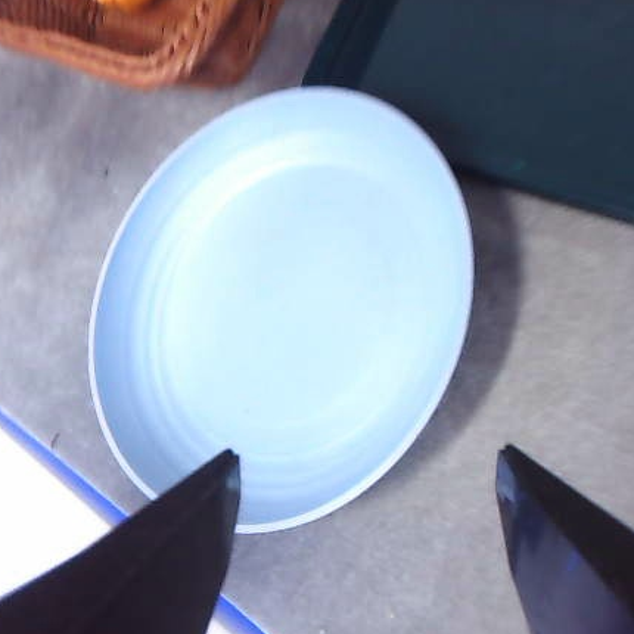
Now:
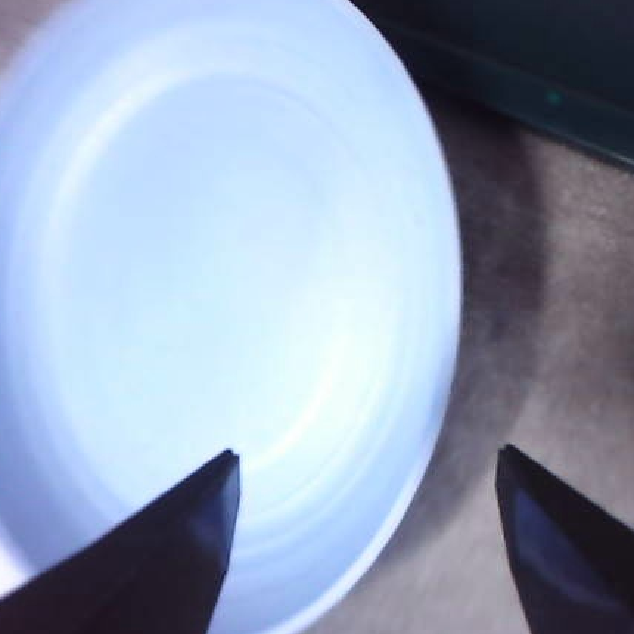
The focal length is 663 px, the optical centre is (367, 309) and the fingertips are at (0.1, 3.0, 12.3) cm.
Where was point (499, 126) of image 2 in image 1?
[489, 184]
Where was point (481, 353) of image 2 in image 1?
[482, 318]
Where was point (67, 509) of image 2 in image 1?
[177, 462]
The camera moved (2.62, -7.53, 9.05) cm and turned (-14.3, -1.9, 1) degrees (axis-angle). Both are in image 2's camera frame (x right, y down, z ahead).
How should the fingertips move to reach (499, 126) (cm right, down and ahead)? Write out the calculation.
In image 1: (489, 184)
Lens distortion: small
With the camera's turn undone = (489, 184) rotated by (14.3, 1.9, -1) degrees = (519, -4)
Parallax in y = -4 - 126 = -130 px
Pixels from centre = -4 - 309 = -313 px
Depth = (focal length * move down - pixels from centre * move ahead) / parallax = (663 * (-7.53) - (-313) * 9.05) / (-130) = (-4992.39 - (-2832.65)) / (-130) = -2159.74 / (-130) = 16.6 cm
Right of the camera = (x - centre x) * depth / focal length = (499 - 367) * 16.6 / 663 = 3.3 cm
Down from the camera = (y - centre y) * depth / focal length = (126 - 309) * 16.6 / 663 = -4.6 cm
From the fingertips = (right, down, depth) - fingertips = (3.3, -4.6, 16.6) - (0.1, 3.0, 12.3) = (3.2, -7.6, 4.3) cm
Between the fingers? no
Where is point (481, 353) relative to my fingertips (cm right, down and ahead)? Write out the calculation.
In image 1: (482, 318)
Lens distortion: small
With the camera's turn undone = (482, 318) rotated by (14.3, 1.9, -1) degrees = (507, 147)
Parallax in y = 147 - 353 = -206 px
Pixels from centre = 147 - 309 = -162 px
Depth = (focal length * move down - pixels from centre * move ahead) / parallax = (663 * (-7.53) - (-162) * 9.05) / (-206) = (-4992.39 - (-1466.1)) / (-206) = -3526.29 / (-206) = 17.1 cm
Right of the camera = (x - centre x) * depth / focal length = (481 - 367) * 17.1 / 663 = 2.9 cm
Down from the camera = (y - centre y) * depth / focal length = (353 - 309) * 17.1 / 663 = 1.1 cm
From the fingertips = (right, down, depth) - fingertips = (2.9, 1.1, 17.1) - (0.1, 3.0, 12.3) = (2.8, -1.9, 4.8) cm
Between the fingers? no
